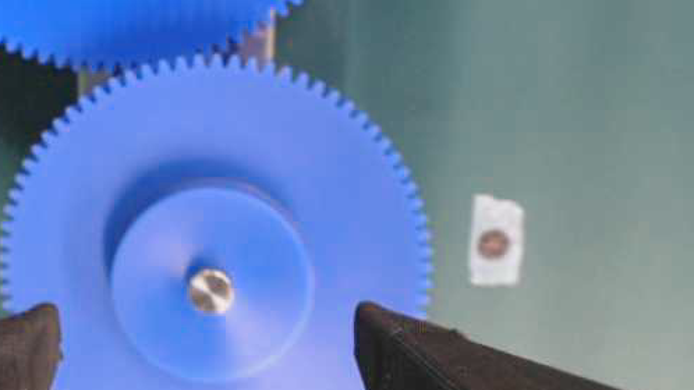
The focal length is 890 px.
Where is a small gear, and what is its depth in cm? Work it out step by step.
Pixel: (206, 217)
Endpoints: (2, 234), (428, 285)
Apparent span = √((428 - 2)² + (285 - 234)²) = 429 px
Real span ≈ 12.4 cm
Distance = focal length × real span / apparent span = 890 × 12.4 / 429 = 25.7 cm
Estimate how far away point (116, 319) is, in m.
0.258
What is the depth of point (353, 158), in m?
0.244
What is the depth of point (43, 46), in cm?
25.5
